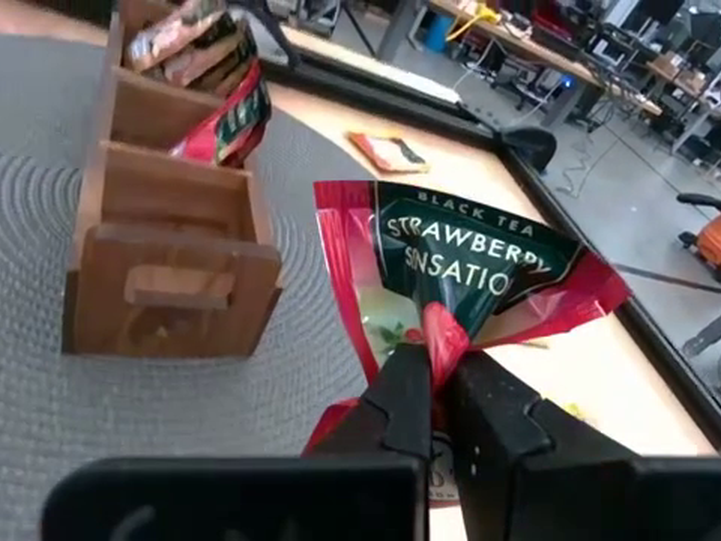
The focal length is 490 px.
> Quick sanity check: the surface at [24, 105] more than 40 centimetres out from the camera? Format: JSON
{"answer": false}
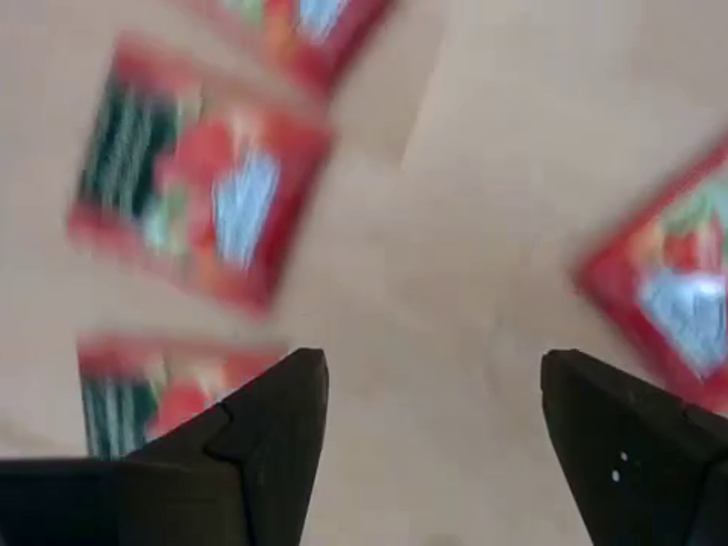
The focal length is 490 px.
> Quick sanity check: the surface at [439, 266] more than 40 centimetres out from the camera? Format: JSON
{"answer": false}
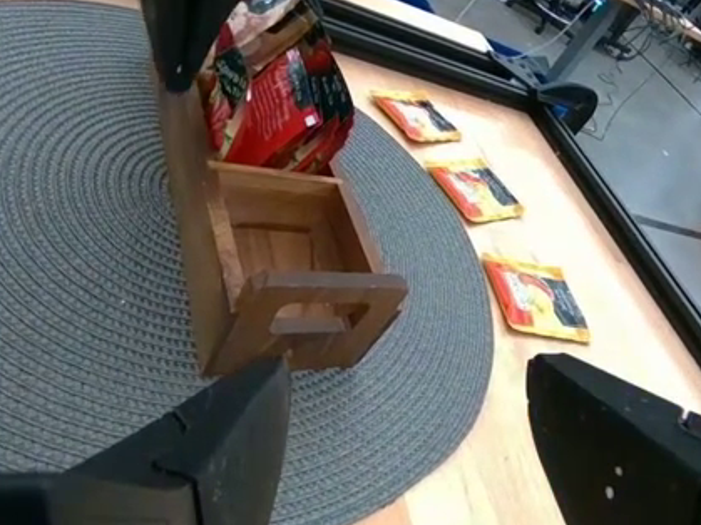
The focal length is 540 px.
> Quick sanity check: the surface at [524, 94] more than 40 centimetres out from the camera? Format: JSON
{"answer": true}
